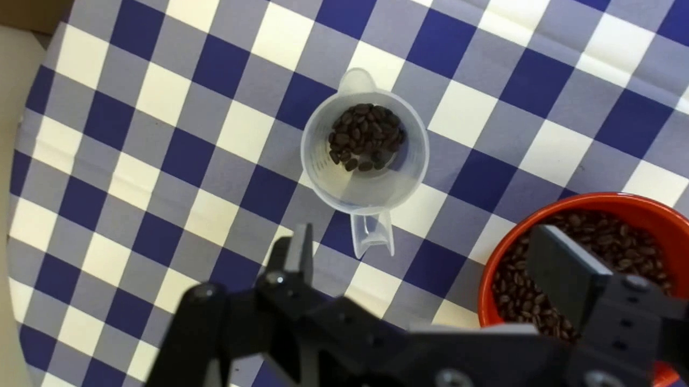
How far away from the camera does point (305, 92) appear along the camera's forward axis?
33.4 cm

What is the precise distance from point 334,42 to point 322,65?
0.070 feet

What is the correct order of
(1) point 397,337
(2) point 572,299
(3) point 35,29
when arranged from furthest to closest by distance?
(3) point 35,29, (2) point 572,299, (1) point 397,337

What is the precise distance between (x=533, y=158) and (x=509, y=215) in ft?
0.164

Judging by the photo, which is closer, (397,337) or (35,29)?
(397,337)

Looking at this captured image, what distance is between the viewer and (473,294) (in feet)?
1.135

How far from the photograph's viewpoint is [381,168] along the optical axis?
0.333 metres

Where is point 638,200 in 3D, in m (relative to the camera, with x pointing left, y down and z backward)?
(-0.196, 0.005, -0.264)

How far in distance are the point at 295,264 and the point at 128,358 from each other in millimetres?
366

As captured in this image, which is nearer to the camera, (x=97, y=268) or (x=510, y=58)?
(x=510, y=58)

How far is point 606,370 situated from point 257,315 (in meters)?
0.083

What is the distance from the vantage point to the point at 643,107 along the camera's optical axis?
30.6cm

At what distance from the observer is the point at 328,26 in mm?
323

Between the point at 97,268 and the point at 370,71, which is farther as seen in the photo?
the point at 97,268

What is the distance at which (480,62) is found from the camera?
0.314m

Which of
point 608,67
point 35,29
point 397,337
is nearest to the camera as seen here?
point 397,337

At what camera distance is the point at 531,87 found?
313mm

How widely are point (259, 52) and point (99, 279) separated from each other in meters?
0.268

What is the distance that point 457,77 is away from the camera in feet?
1.043

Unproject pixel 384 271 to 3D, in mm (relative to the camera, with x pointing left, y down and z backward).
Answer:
(-35, 69, -351)

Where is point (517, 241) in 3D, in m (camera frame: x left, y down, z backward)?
(-0.135, 0.038, -0.310)

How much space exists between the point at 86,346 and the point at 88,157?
0.193m

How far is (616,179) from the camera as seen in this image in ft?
1.037
